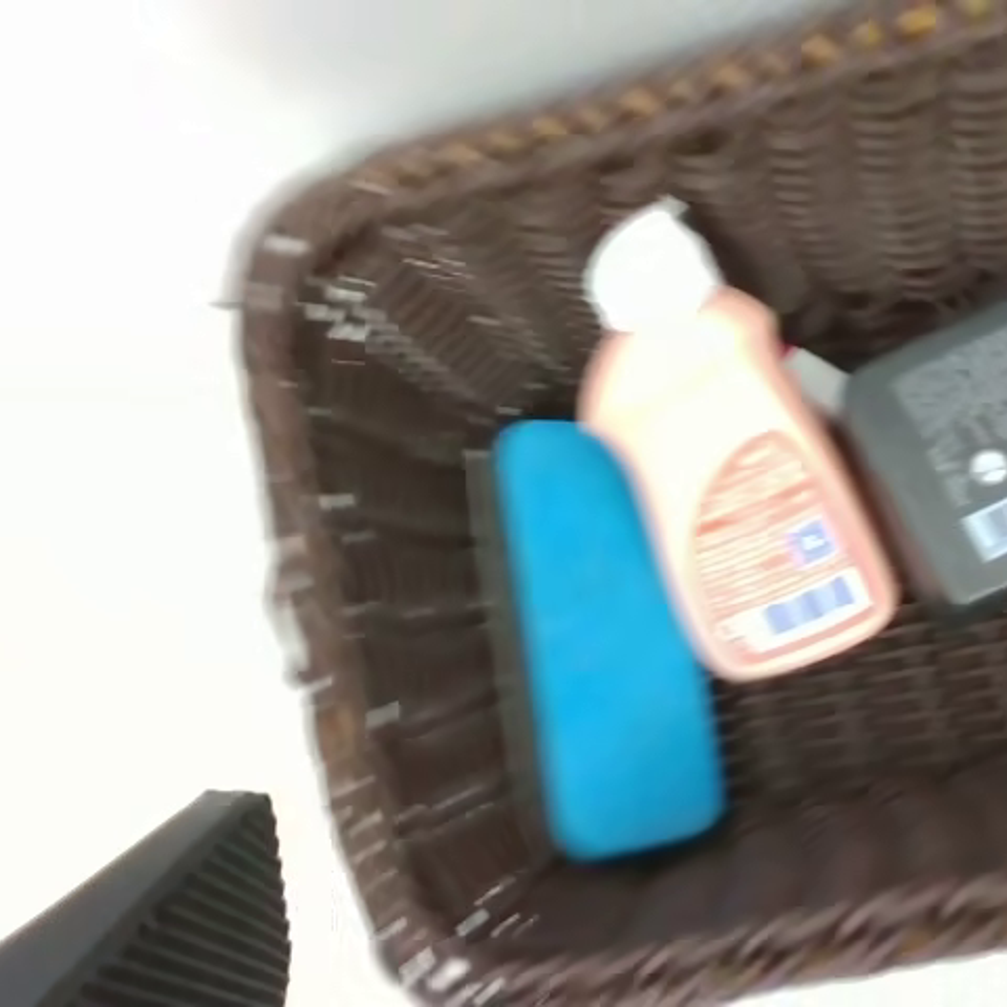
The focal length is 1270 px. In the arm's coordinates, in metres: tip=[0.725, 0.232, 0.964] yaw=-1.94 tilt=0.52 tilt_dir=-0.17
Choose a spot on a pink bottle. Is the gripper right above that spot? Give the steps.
Pink bottle: pixel (777, 575)
Spot straight below the gripper: (785, 709)
Offset right in the picture: about 0.001 m
Offset up in the picture: about 0.033 m
Picture right, in the arm's axes = (cos(yaw), sin(yaw)) = (cos(-1.94), sin(-1.94)) = (-0.361, -0.933)
Picture up, in the arm's axes = (-sin(yaw), cos(yaw)) = (0.933, -0.361)
Move = offset right * picture right + offset up * picture up = 0.001 * (-0.361, -0.933) + 0.033 * (0.933, -0.361) = (0.030, -0.013) m
Goal = tip + move = (0.725, 0.232) + (0.030, -0.013) = (0.755, 0.219) m
Distance to move = sqrt(0.030^2 + (-0.013)^2) = 0.033 m
Lined up (within 0.02 m)? 0.033 >= 0.02, so no
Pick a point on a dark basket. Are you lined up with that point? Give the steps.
Dark basket: pixel (888, 162)
Spot straight below the gripper: (785, 709)
Offset right in the picture: about 0.029 m
Offset up in the picture: about 0.130 m
Picture right, in the arm's axes = (cos(yaw), sin(yaw)) = (cos(-1.94), sin(-1.94)) = (-0.361, -0.933)
Picture up, in the arm's axes = (-sin(yaw), cos(yaw)) = (0.933, -0.361)
Move = offset right * picture right + offset up * picture up = 0.029 * (-0.361, -0.933) + 0.130 * (0.933, -0.361) = (0.111, -0.074) m
Goal = tip + move = (0.725, 0.232) + (0.111, -0.074) = (0.836, 0.158) m
Distance to move = sqrt(0.111^2 + (-0.074)^2) = 0.133 m
Lined up (within 0.02 m)? 0.133 >= 0.02, so no
